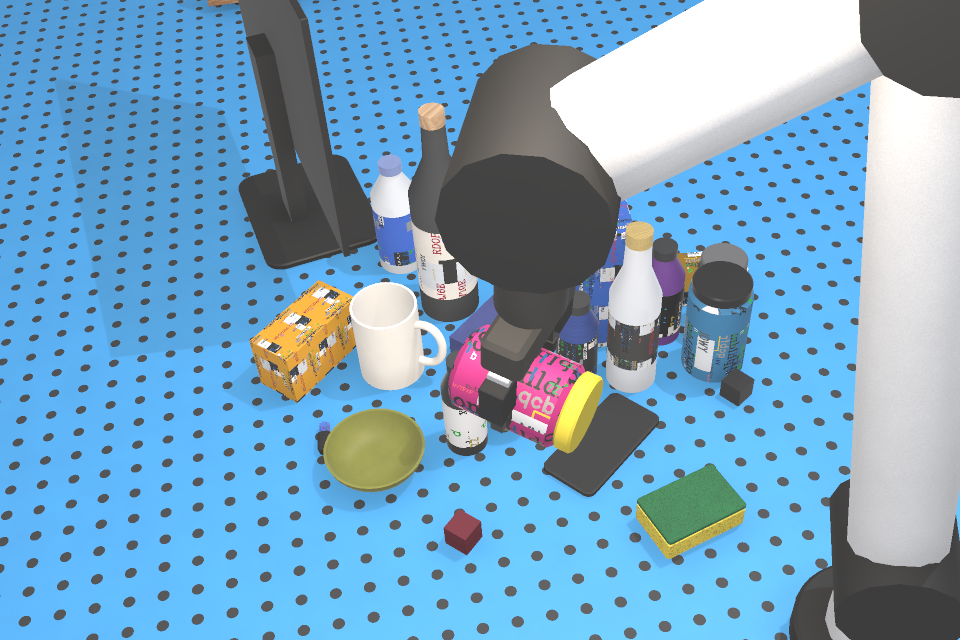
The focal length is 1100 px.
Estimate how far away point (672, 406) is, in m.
1.304
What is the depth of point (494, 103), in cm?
67.2
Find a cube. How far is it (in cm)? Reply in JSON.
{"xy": [736, 387], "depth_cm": 128.4}
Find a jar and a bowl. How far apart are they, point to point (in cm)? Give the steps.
Jar: pixel (717, 320), depth ≈ 124.6 cm
Bowl: pixel (374, 450), depth ≈ 127.5 cm
Offset in the image plane ≈ 42.0 cm
Depth offset = 127.5 - 124.6 = 2.9 cm
Total distance = sqrt(offset in the image plane^2 + depth offset^2) = sqrt(42.0^2 + 2.9^2) = 42.1 cm
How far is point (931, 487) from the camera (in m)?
0.836
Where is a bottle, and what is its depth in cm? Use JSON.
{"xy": [435, 266], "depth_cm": 135.7}
